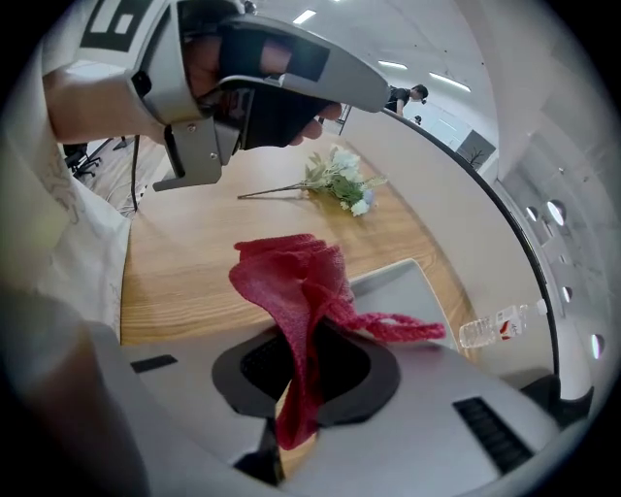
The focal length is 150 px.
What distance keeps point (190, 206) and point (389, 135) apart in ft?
2.429

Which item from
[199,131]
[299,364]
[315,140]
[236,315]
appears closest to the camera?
[199,131]

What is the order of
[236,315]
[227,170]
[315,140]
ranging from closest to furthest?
[236,315]
[227,170]
[315,140]

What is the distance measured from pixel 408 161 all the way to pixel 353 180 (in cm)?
37.3

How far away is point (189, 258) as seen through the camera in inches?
6.97

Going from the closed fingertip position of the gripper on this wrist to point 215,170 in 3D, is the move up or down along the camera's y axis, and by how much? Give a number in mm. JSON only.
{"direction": "up", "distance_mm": 105}

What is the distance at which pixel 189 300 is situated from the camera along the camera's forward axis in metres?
0.149

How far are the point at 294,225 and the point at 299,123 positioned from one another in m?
0.185

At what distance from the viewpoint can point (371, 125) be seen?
56.5 centimetres

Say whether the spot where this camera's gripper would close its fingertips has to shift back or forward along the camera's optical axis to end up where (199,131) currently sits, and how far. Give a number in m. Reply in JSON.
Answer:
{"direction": "back", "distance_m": 0.046}

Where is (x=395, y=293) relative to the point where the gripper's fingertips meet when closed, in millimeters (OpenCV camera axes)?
(107, 6, 50)

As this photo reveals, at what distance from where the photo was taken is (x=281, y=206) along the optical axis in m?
0.289

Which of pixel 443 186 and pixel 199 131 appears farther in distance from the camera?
pixel 443 186

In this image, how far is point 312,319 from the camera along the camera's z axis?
0.098 meters

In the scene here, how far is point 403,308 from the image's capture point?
5.89 inches

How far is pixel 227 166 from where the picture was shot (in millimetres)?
311

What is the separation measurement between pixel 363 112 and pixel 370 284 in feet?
2.819

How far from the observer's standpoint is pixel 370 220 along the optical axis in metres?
0.357

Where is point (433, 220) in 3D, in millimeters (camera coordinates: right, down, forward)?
(436, -84, 436)

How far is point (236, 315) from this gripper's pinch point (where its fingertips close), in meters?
0.110

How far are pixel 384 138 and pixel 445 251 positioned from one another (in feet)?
1.739

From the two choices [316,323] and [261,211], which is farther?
[261,211]

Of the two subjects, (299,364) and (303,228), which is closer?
(299,364)

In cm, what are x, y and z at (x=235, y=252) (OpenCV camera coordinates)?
(-11.5, 1.3, 20.7)

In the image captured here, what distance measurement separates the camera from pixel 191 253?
18.1 centimetres

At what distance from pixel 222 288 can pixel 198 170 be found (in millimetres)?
149

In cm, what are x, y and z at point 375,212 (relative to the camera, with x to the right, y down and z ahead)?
(18.1, -9.1, 39.0)
